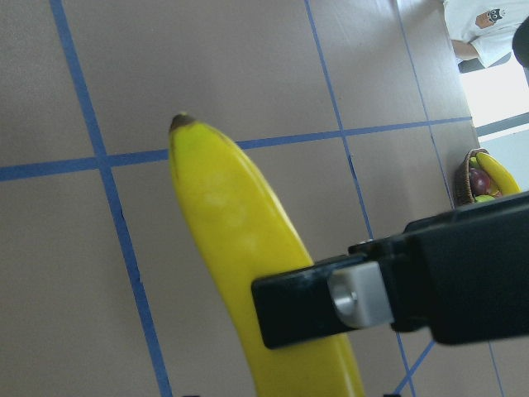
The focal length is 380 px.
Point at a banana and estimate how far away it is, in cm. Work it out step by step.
Location: (246, 239)
Edge pixels: (214, 278), (302, 242)
Apparent span = sqrt((302 - 214)^2 + (278 - 242)^2) = 95 px
True span ≈ 3.2 cm
Distance = focal length * true span / apparent span = 380 * 3.2 / 95 = 12.8 cm
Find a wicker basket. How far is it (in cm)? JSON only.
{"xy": [461, 182], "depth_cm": 92.5}
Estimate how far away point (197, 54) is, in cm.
41.4
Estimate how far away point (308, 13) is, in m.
0.596
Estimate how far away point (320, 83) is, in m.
0.582
